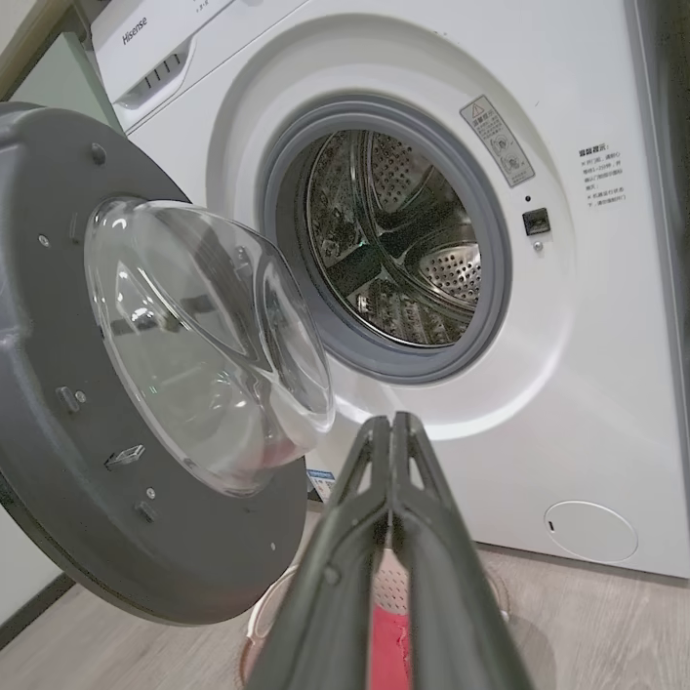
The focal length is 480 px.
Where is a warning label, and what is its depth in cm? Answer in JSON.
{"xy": [490, 128], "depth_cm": 41.7}
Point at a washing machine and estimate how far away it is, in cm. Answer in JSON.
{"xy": [433, 140], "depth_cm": 44.3}
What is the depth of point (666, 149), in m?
0.362
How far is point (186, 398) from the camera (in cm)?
38.7
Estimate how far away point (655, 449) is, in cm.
48.8
